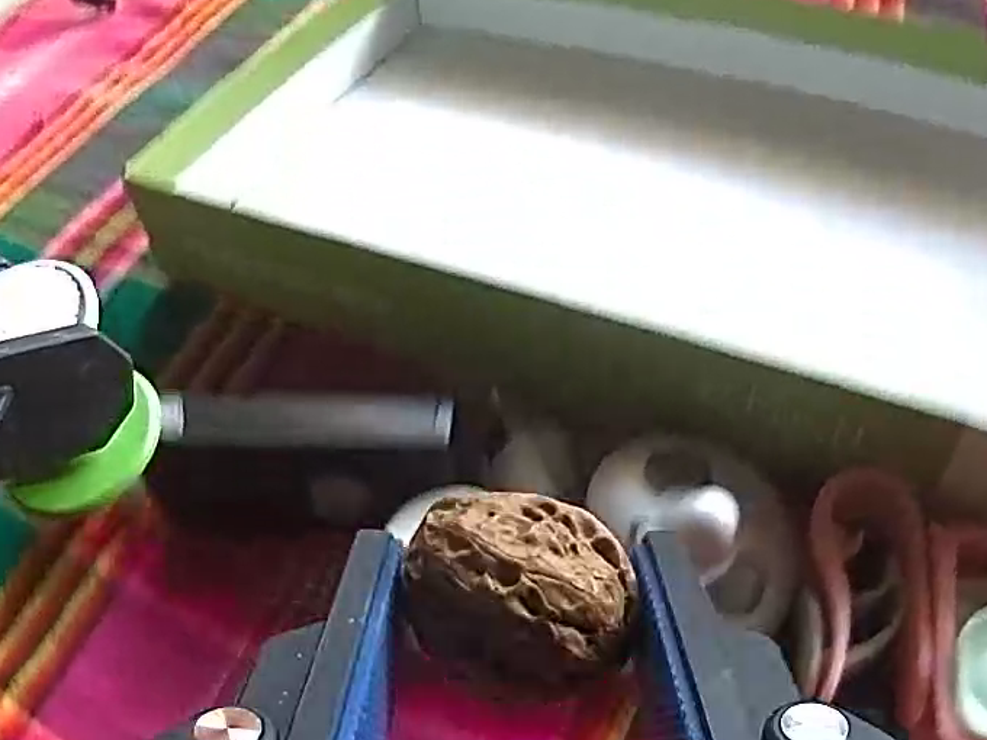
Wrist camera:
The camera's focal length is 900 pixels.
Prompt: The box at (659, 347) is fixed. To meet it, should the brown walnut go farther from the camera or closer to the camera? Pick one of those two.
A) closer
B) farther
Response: B)

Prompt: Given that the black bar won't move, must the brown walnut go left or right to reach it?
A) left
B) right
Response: A)

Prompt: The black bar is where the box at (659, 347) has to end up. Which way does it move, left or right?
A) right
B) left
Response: B)

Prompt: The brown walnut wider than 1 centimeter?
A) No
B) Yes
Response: B)

